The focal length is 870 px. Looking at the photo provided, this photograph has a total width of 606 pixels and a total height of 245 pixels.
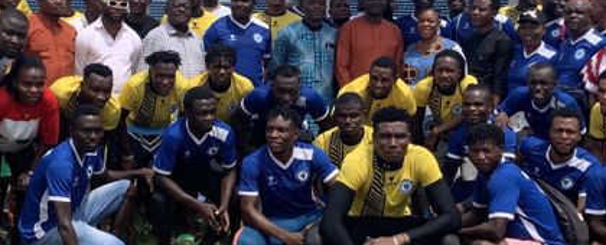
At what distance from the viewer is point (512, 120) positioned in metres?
6.43

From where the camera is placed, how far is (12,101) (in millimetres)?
5761

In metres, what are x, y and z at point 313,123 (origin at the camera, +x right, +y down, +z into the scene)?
(0.09, 0.01, 7.03)

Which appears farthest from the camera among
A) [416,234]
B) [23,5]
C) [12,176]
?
[23,5]

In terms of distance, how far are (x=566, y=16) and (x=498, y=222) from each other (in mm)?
2453

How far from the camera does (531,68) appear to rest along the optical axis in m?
6.26

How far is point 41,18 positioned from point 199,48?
1.34 m

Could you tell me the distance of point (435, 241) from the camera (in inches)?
205

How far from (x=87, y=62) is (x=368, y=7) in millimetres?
2391

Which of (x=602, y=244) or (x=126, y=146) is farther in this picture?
(x=126, y=146)

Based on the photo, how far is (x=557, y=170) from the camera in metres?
5.81

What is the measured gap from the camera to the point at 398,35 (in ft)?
25.0

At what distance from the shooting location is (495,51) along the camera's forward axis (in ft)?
23.5

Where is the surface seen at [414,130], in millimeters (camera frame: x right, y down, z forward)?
(850, 60, 6615)

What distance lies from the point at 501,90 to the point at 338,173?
2.11 metres

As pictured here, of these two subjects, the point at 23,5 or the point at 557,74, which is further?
the point at 23,5

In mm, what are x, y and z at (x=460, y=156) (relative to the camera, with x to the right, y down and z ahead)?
(1135, 244, 6249)

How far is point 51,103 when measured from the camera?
5.90 meters

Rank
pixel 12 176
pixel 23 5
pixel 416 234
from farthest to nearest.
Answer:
pixel 23 5, pixel 12 176, pixel 416 234

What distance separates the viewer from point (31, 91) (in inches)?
222

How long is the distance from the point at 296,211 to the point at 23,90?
6.48 ft

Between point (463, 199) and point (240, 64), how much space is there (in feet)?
7.91

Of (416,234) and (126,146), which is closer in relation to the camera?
(416,234)
